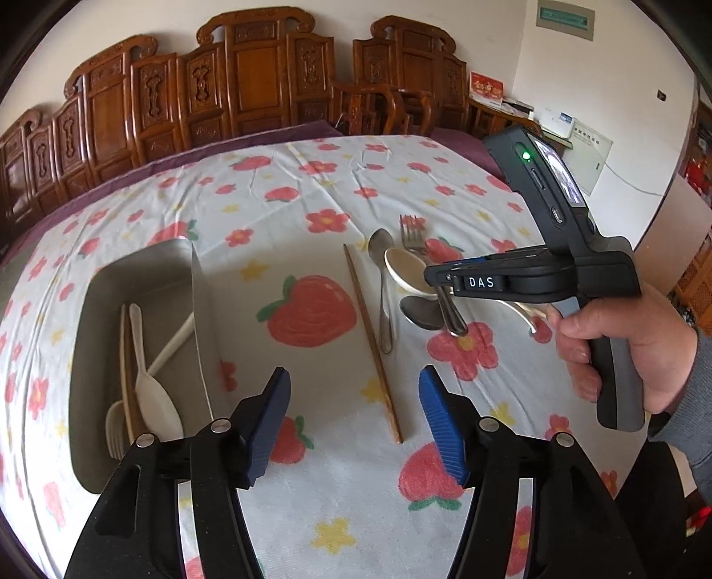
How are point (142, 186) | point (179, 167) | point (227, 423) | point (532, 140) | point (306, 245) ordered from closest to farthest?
point (227, 423), point (532, 140), point (306, 245), point (142, 186), point (179, 167)

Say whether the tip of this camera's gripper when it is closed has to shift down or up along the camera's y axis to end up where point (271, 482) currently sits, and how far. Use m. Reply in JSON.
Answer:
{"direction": "down", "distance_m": 0.080}

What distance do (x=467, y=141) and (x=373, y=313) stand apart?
119.8 cm

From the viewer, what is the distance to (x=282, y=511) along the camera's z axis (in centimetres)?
13.0

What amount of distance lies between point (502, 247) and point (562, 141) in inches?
60.14

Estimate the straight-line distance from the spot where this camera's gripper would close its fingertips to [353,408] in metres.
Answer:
0.064

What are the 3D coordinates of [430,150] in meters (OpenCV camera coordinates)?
(0.180, -0.365, 0.566)

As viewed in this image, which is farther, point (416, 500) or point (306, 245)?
point (306, 245)

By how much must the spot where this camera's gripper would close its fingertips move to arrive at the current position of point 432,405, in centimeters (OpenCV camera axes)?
(3.0, 0.5, -3.1)

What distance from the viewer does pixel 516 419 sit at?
17.8 centimetres

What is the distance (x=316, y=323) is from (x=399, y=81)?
4.566 ft

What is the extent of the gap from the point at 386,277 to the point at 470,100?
155.2 cm

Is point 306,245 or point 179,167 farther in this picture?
point 179,167

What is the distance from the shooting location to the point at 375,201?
1.196 feet

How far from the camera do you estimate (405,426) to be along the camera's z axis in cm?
17.5

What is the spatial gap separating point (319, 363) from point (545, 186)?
19.1 cm

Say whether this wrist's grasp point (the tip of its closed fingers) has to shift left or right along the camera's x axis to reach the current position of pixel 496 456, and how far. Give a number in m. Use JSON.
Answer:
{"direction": "right", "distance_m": 0.039}

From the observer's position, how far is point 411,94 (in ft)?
2.238

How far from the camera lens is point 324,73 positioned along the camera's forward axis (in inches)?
35.17

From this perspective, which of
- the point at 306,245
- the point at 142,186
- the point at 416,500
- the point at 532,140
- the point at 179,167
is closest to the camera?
the point at 532,140

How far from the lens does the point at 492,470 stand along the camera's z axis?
0.055 m

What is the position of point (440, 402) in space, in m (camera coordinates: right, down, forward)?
(0.031, 0.036, 0.091)

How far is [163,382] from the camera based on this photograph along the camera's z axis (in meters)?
0.174

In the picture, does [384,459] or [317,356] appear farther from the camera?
[317,356]

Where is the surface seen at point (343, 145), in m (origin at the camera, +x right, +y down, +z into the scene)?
(-0.026, -0.346, 0.530)

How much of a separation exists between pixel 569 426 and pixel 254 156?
0.644 meters

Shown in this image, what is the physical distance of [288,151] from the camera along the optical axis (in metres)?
0.489
